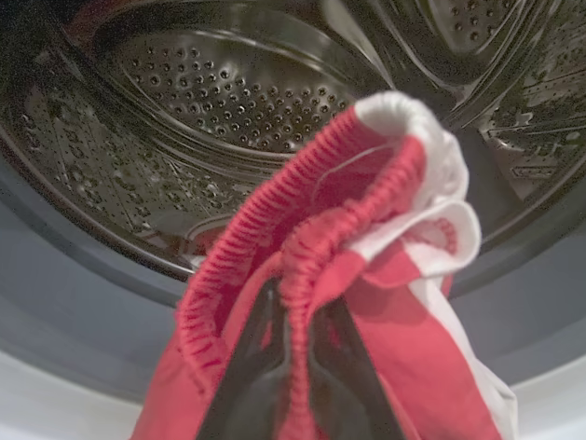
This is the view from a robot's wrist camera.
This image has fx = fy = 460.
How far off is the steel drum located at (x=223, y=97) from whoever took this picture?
52.1 cm
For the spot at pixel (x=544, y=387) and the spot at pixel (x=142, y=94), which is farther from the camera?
the spot at pixel (x=142, y=94)
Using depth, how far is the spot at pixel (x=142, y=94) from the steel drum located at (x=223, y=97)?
8.8 cm
